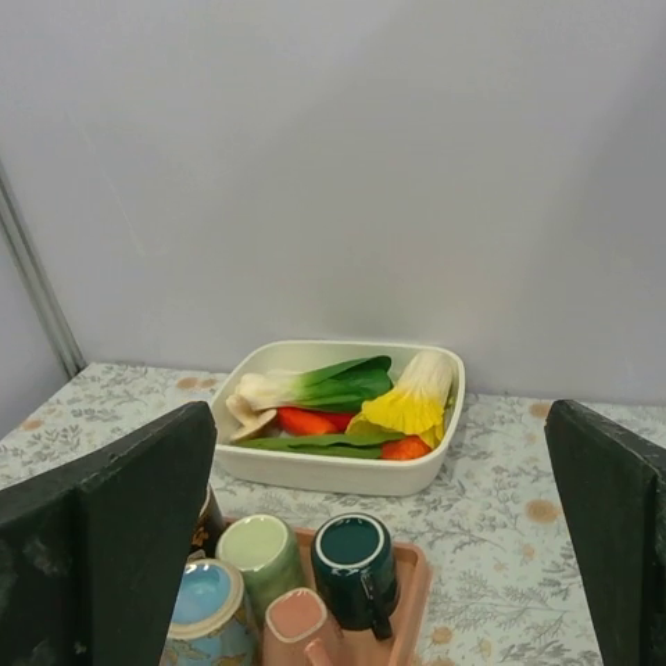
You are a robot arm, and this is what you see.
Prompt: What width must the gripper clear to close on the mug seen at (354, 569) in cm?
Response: 8.0

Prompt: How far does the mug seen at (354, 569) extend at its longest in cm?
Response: 11.2

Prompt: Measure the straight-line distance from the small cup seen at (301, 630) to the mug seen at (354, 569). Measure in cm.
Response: 8.4

